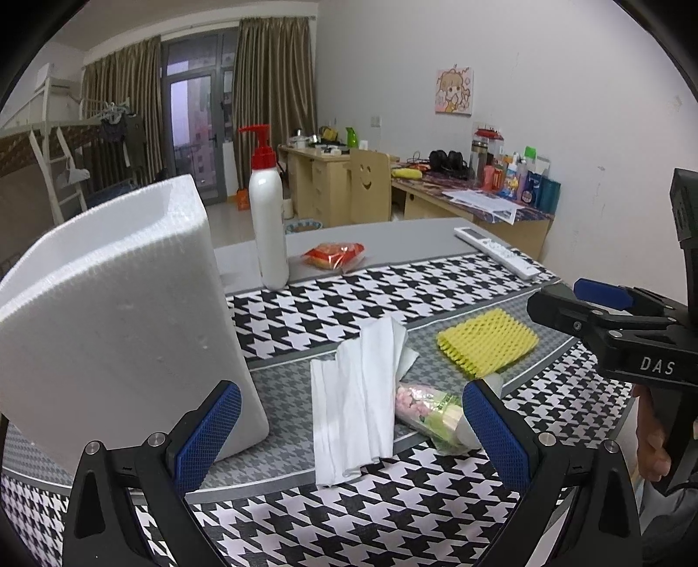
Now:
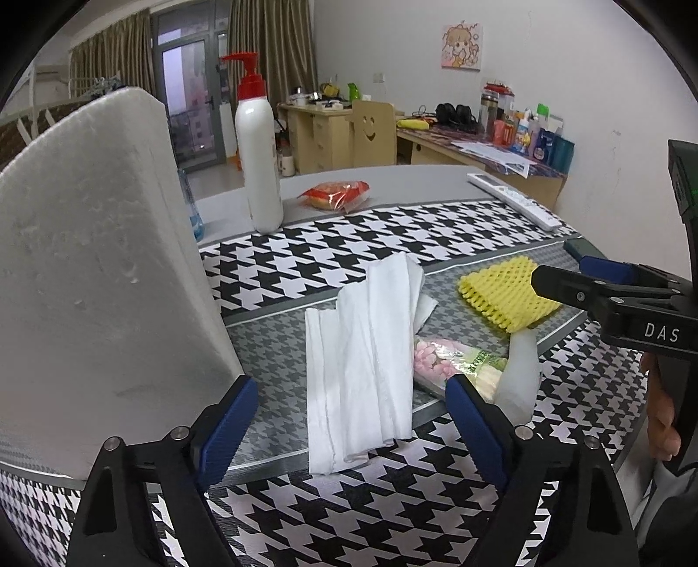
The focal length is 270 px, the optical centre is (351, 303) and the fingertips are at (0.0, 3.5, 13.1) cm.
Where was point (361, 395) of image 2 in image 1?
[355, 426]
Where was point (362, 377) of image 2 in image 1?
[356, 413]
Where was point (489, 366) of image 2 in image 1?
[454, 405]
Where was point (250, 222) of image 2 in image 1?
[259, 279]
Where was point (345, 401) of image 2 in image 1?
[343, 431]
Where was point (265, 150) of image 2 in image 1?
[274, 219]
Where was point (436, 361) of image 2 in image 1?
[412, 402]
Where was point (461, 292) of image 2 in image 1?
[439, 345]
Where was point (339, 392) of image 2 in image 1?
[338, 424]
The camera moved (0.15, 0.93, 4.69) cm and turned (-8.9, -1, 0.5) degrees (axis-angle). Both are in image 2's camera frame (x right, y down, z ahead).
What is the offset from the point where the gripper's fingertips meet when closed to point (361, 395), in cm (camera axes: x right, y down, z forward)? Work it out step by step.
Match in image 1: (355, 426)
Lens distortion: too large to triangulate
Depth by eye ≈ 12.5 cm
Right of the camera = (x - centre x) * depth / focal length = (361 - 351) * 12.5 / 270 = 0.5 cm
Down from the camera = (y - centre y) * depth / focal length = (395 - 303) * 12.5 / 270 = 4.3 cm
From the fingertips = (right, down, depth) - fingertips = (0.5, 4.3, 12.5) - (0.0, 3.5, 13.1) = (0.5, 0.8, -0.6) cm
Would the fingertips close on that exact spot? yes
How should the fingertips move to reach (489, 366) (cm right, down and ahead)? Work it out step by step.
Match in image 1: (454, 405)
Lens distortion: large, but it mostly cancels out here
Without the rotation = (454, 405) rotated by (8.9, 1, -0.5) degrees = (455, 359)
Disparity in x = 455 - 489 = -34 px
Pixels from centre = 455 - 351 = 104 px
Depth = (focal length * move right - pixels from centre * move ahead) / disparity = (270 * 0.15 - 104 * 4.69) / (-34) = (40.5 - 487.76) / (-34) = -447.26 / (-34) = 13.2 cm
Right of the camera ≈ 7.6 cm
Down from the camera ≈ 3.4 cm
From the fingertips = (right, down, depth) - fingertips = (7.6, 3.4, 13.2) - (0.0, 3.5, 13.1) = (7.6, -0.1, 0.1) cm
Would the fingertips close on that exact spot? no
